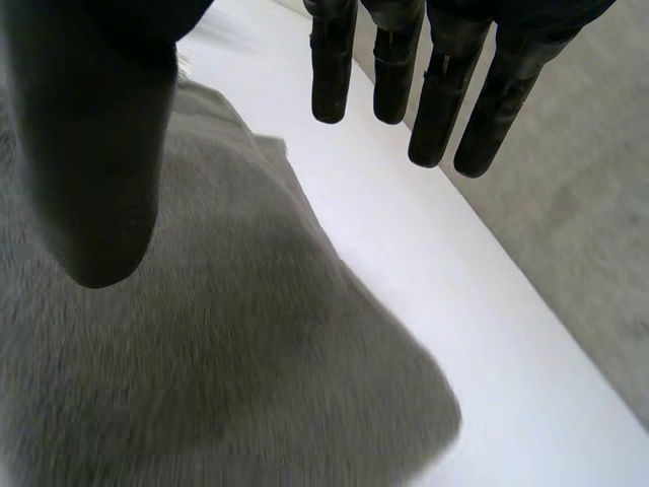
### I'm trying to tell which is farther from the camera, the surface at (646,305) or the surface at (286,141).
surface at (646,305)

### I'm trying to tell which is farther from the camera, the surface at (493,179) or the surface at (485,364).
surface at (493,179)

### I'm trying to tell which is farther from the camera, the surface at (606,159) or the surface at (275,112).
surface at (606,159)

### Depth to the surface at (498,274), please. (in cm) Leave out the unit.
54.0

